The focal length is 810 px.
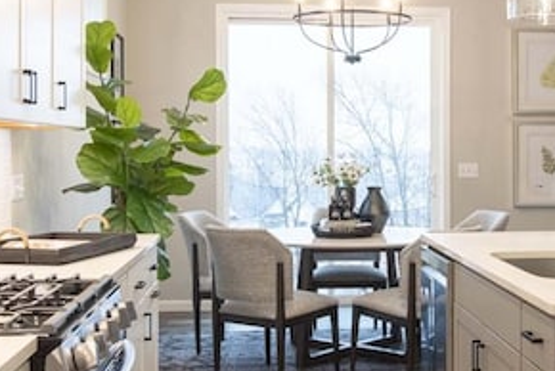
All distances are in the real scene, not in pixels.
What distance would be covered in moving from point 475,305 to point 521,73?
4.16 m

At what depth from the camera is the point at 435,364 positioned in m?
3.26

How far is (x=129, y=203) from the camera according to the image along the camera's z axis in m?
3.70

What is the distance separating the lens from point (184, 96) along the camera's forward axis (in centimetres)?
646

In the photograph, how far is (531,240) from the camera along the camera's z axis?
3201 millimetres

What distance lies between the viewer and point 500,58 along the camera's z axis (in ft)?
21.1

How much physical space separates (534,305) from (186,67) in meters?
4.80

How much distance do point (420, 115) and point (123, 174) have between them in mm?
3534

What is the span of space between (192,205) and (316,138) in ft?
3.70

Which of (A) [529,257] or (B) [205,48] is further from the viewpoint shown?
(B) [205,48]

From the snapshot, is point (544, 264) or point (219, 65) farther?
point (219, 65)

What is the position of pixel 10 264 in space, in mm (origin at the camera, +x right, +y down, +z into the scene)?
(-805, 241, 2590)

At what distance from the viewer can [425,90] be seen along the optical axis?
6616 millimetres

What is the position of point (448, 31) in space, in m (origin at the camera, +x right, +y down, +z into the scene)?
(1.38, -1.24, 6.41)

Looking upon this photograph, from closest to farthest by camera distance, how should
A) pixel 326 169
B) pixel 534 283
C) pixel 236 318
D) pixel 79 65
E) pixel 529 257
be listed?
pixel 534 283 < pixel 529 257 < pixel 79 65 < pixel 236 318 < pixel 326 169

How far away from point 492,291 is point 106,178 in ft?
6.11

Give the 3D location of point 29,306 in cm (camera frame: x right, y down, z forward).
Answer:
(-53, 26, 182)

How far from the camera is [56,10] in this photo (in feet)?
9.94

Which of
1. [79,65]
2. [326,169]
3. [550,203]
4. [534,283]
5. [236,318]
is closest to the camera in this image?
[534,283]

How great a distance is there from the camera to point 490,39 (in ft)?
21.1

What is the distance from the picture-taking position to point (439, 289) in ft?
10.4

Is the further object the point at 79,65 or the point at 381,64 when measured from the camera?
the point at 381,64

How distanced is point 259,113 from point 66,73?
11.5 ft
